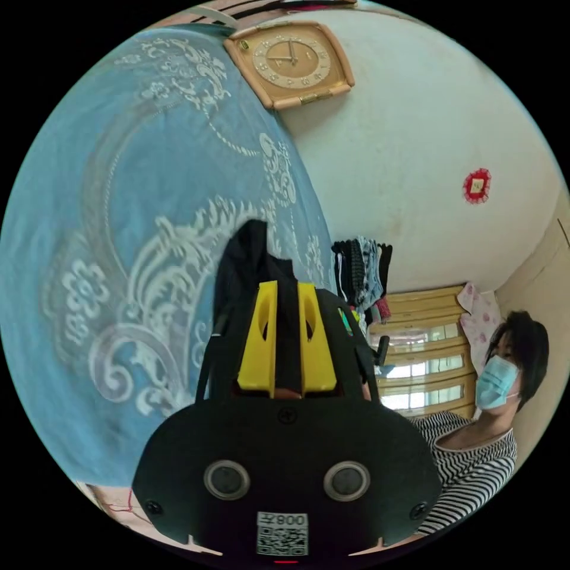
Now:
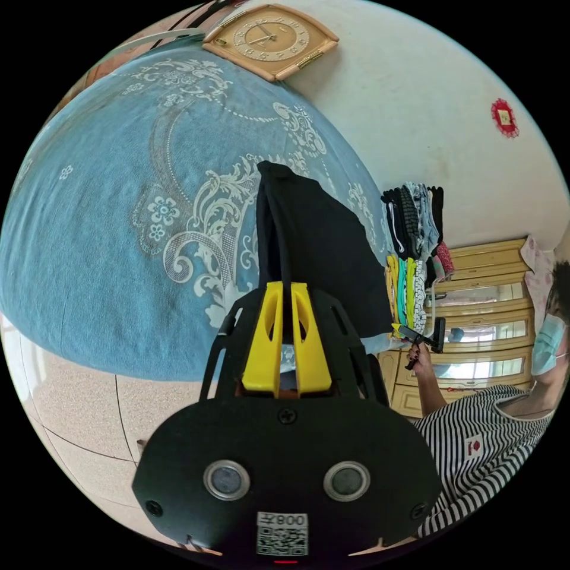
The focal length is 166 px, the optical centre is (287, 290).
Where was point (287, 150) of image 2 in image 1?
[261, 196]
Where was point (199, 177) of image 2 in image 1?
[144, 228]
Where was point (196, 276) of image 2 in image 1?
[138, 390]
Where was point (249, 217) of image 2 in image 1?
[206, 295]
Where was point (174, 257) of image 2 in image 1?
[105, 368]
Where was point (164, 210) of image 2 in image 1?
[85, 288]
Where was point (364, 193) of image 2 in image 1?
[320, 245]
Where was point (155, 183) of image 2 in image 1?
[78, 232]
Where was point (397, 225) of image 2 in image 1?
[343, 277]
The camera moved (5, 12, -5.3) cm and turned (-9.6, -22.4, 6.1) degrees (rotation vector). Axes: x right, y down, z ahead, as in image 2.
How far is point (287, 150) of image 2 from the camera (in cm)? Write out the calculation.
In image 1: (261, 196)
Lens distortion: too large to triangulate
Depth ≈ 41.6 cm
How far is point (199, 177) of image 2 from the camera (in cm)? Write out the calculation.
In image 1: (144, 228)
Lens distortion: too large to triangulate
Depth ≈ 23.9 cm
